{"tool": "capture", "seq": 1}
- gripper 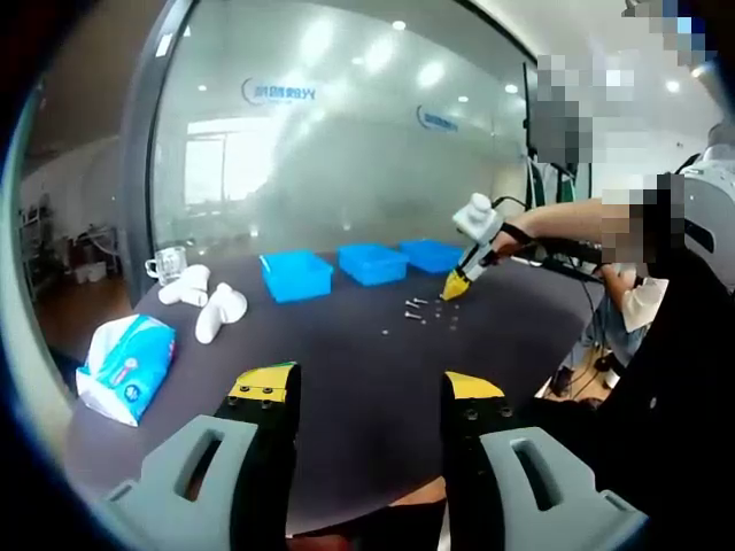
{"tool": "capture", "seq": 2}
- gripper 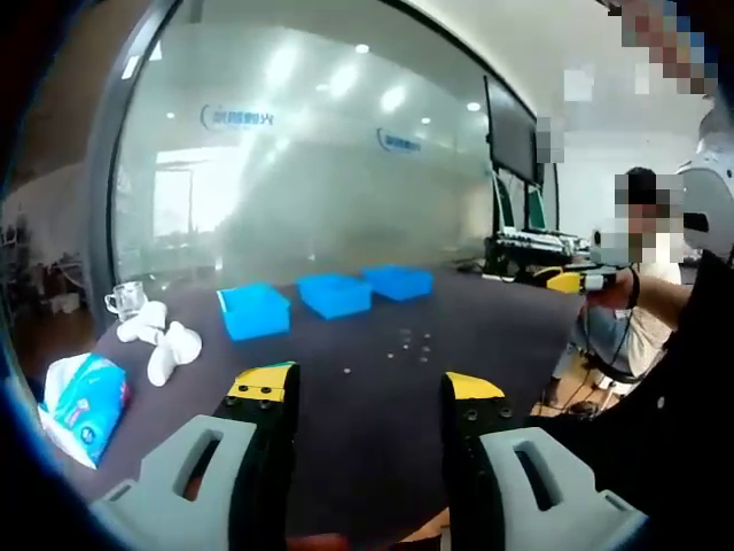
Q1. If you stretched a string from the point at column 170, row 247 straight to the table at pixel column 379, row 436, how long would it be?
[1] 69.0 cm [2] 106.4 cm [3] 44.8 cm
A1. [1]

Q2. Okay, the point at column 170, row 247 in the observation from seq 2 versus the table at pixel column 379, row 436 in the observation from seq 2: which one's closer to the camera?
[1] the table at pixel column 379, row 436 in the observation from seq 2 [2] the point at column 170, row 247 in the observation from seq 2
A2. [1]

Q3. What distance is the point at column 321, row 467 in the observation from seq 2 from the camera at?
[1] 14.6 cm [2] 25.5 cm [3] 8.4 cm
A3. [1]

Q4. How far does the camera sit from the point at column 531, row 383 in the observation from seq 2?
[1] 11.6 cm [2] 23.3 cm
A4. [2]

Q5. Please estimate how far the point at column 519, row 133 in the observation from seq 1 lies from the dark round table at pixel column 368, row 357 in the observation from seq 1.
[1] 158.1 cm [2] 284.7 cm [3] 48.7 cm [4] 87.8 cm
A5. [1]

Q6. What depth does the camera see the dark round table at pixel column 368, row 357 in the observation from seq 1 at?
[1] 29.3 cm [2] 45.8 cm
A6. [1]

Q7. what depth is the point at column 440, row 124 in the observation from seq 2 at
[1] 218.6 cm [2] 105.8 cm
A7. [2]

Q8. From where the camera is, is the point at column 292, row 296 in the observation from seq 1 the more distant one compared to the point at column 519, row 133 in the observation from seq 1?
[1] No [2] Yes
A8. [1]

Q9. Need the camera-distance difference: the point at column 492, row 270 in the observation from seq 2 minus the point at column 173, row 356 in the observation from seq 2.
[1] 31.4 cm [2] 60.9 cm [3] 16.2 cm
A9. [2]

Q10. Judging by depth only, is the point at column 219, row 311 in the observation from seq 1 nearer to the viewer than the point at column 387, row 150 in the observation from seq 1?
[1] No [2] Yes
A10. [2]

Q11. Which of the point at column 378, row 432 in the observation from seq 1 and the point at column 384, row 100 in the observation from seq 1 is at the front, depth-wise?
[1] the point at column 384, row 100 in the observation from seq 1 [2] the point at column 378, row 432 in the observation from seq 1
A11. [2]

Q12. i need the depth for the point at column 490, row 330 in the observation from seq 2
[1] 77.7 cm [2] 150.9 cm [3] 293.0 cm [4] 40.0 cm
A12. [4]

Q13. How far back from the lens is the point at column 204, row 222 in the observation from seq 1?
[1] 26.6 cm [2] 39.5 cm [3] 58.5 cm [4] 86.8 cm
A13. [3]

